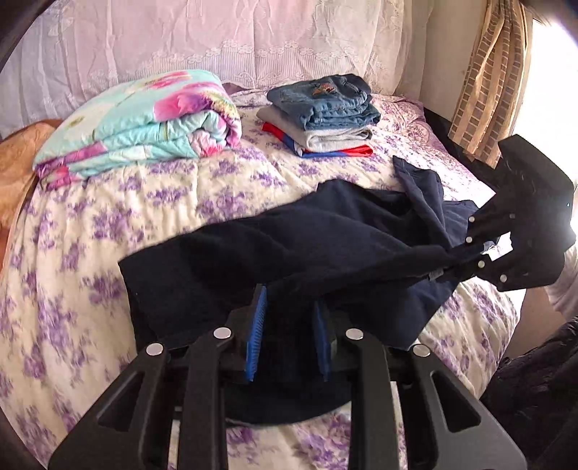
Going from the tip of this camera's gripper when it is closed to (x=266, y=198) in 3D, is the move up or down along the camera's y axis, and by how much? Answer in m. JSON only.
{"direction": "up", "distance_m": 0.087}

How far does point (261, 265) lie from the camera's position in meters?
0.16

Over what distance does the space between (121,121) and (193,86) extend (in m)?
0.18

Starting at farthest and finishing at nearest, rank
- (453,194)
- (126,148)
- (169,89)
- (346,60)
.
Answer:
(346,60)
(453,194)
(169,89)
(126,148)

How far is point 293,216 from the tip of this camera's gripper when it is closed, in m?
0.11

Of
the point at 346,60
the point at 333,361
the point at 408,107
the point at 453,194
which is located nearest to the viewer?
the point at 333,361

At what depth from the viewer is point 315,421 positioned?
0.13 meters

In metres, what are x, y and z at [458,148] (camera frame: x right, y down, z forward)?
(0.862, -0.446, 0.800)

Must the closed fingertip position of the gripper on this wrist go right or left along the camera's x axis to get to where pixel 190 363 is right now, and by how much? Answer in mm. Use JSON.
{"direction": "left", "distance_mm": 31}

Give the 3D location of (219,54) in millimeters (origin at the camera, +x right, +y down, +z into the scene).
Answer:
(-222, -598, 518)

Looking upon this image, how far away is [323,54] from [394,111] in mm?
397

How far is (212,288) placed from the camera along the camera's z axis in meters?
0.15

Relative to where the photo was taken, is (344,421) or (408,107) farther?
(408,107)

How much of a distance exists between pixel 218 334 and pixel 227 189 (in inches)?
9.97

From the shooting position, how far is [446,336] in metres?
0.20

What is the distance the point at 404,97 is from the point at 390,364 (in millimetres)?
1216

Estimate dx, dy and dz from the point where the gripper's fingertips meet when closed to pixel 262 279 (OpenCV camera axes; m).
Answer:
(-0.017, -0.005, 0.026)

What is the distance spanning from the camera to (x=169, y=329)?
11.9 centimetres

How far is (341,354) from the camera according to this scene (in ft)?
0.23

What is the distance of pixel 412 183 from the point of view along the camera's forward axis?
395 mm

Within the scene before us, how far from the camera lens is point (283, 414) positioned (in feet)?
0.39

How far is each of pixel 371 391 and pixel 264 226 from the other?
168 mm

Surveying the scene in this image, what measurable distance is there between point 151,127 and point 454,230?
1.925ft

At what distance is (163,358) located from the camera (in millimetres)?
59

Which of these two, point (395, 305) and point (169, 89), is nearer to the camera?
point (395, 305)

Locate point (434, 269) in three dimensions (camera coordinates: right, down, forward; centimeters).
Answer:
(11.4, 2.5, 14.4)

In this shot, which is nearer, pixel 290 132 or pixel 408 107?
pixel 290 132
